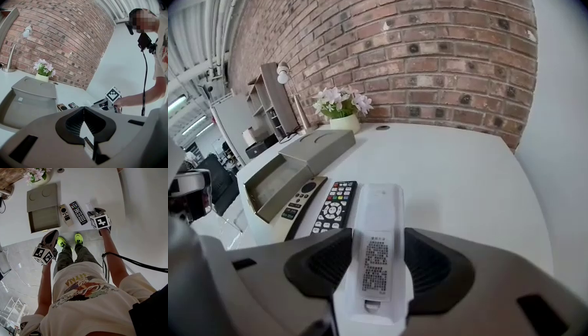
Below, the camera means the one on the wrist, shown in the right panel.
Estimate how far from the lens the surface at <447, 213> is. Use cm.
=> about 16 cm
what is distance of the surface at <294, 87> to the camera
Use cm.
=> about 63 cm
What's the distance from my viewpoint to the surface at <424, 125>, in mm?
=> about 454 mm
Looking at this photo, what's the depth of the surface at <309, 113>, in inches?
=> about 29 in
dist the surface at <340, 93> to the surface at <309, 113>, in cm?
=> about 52 cm
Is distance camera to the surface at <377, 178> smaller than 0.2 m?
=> no
